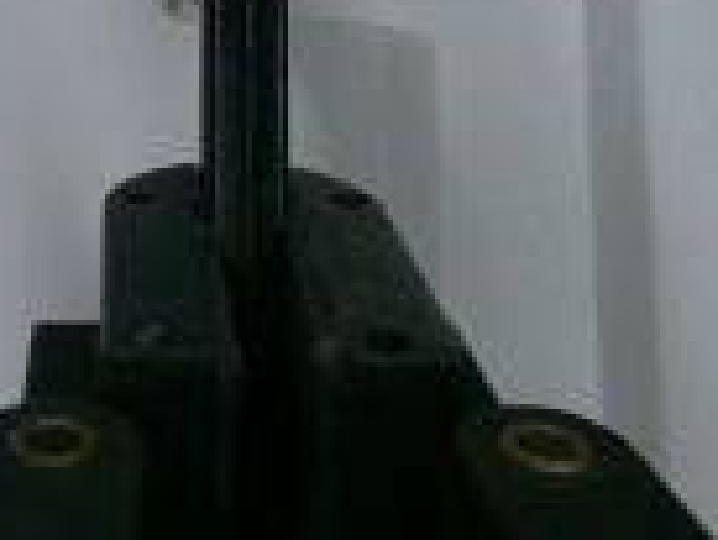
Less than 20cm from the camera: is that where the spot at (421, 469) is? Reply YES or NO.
YES
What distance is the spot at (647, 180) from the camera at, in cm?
16.4cm
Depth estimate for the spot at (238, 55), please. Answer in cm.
9.6cm
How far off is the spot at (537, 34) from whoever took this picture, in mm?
167mm
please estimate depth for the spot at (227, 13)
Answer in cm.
9.6cm
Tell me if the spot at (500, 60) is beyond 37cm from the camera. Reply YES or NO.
NO
